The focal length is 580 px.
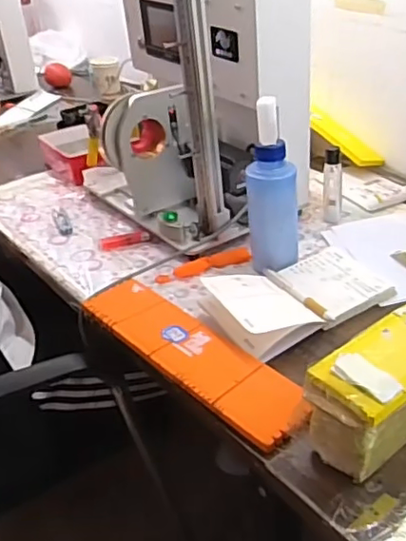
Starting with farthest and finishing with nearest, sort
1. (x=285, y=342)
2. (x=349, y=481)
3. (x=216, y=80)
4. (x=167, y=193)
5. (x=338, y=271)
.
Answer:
(x=167, y=193) > (x=216, y=80) > (x=338, y=271) > (x=285, y=342) > (x=349, y=481)

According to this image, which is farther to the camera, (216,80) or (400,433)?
(216,80)

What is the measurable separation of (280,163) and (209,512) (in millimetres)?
681

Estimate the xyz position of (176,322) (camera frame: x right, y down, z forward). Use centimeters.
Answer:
(-3.0, 6.4, 71.2)

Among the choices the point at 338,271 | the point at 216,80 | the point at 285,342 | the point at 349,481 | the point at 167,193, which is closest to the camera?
the point at 349,481

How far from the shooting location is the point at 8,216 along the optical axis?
3.397 feet

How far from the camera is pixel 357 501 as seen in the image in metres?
0.475

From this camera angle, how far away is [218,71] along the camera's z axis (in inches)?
33.27

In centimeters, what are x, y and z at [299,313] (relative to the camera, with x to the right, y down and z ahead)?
(11.6, 5.2, 68.8)

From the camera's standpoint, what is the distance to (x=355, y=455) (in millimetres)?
477

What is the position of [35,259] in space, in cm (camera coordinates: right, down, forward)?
(-24.4, -1.5, 91.5)

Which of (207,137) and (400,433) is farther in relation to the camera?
(207,137)

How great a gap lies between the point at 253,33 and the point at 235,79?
7.8cm

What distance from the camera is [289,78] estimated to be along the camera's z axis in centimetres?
81.2

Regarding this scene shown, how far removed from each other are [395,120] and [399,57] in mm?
105

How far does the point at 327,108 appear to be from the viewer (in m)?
1.124

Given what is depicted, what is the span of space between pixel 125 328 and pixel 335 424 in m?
0.321

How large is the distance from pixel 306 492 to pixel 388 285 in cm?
33.0

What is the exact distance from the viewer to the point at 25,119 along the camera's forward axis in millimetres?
1445

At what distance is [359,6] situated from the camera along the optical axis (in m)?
0.972

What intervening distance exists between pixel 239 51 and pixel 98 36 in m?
1.040

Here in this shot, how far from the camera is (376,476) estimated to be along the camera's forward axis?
0.494m

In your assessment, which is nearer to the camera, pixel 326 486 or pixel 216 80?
pixel 326 486
